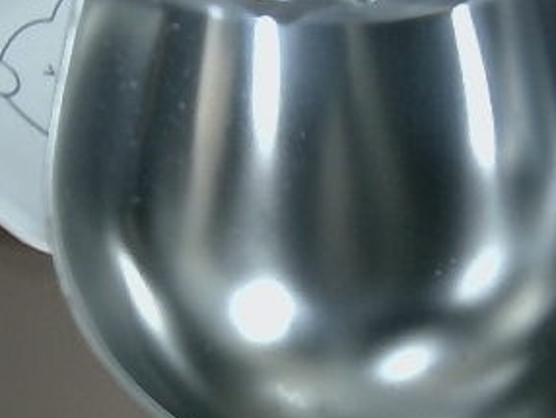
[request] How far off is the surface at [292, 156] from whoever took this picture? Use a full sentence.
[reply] In this image, the depth of the surface at [292, 156] is roughly 148 millimeters.
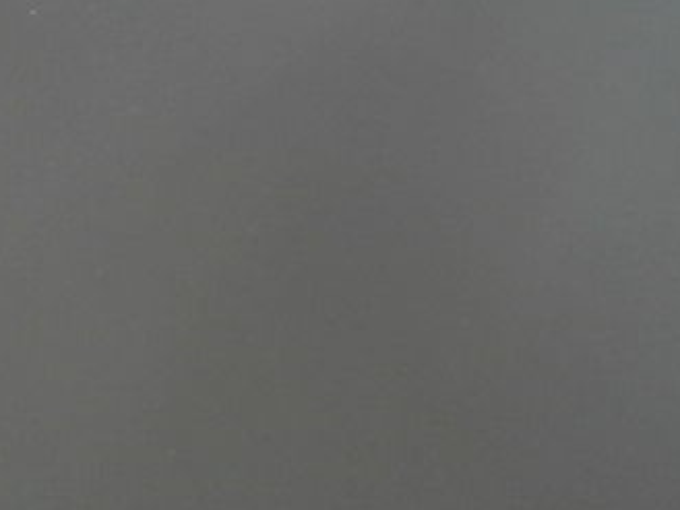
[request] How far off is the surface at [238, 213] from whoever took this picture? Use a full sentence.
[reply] In this image, the depth of the surface at [238, 213] is roughly 319 millimeters.
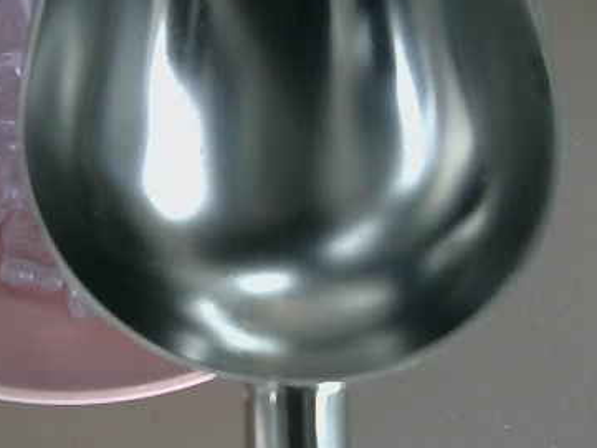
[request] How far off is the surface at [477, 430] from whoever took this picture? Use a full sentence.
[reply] In this image, the depth of the surface at [477, 430] is roughly 312 millimeters.
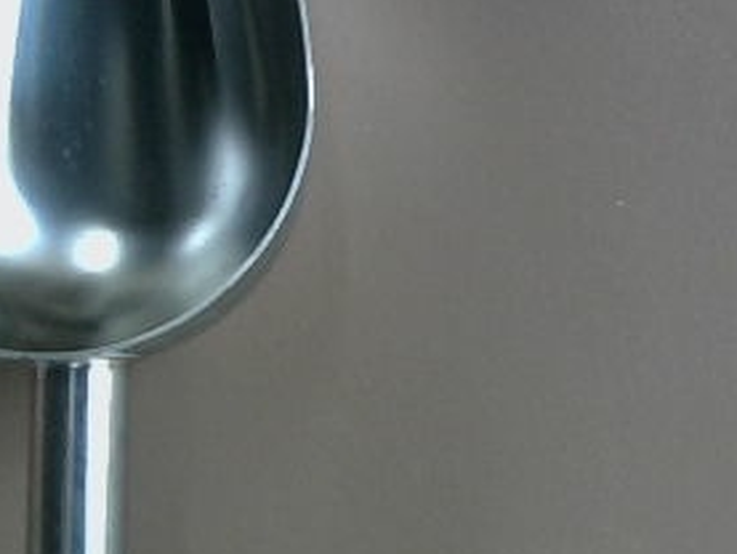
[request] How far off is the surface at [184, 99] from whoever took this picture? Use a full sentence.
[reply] In this image, the depth of the surface at [184, 99] is roughly 272 millimeters.
